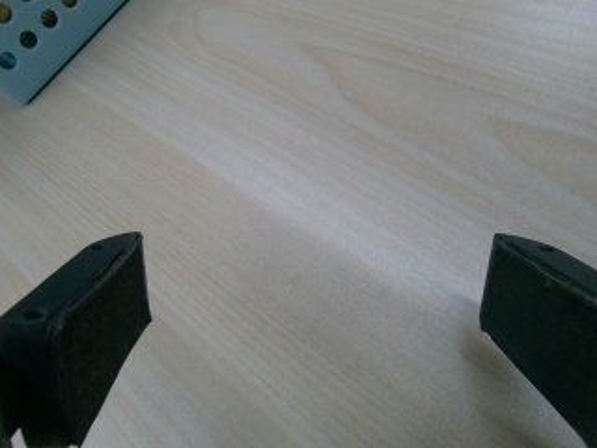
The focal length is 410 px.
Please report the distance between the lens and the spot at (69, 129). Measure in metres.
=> 0.193 m.
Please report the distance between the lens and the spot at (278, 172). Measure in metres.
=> 0.155 m.
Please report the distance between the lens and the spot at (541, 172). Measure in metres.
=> 0.132 m.
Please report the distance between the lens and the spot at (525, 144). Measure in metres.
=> 0.137 m.
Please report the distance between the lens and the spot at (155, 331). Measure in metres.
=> 0.140 m.
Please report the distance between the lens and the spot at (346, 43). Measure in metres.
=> 0.173 m.
